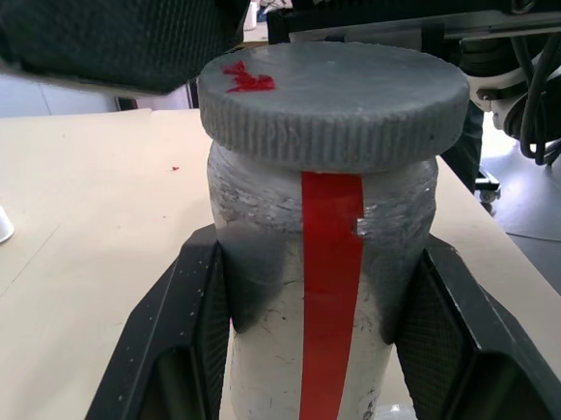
how much deeper in the frame is pixel (x=442, y=24) than the jar at (x=322, y=294)
Measure in mm. Tell me briefly. Around 21 mm deeper.
Who is nearer to the camera, pixel (x=335, y=14) or pixel (x=524, y=79)? Answer in a sentence. Pixel (x=335, y=14) is closer to the camera.
Guess how far pixel (x=434, y=45) is from the lens. Measure in mm. Answer in a sentence. The depth is 92 mm.
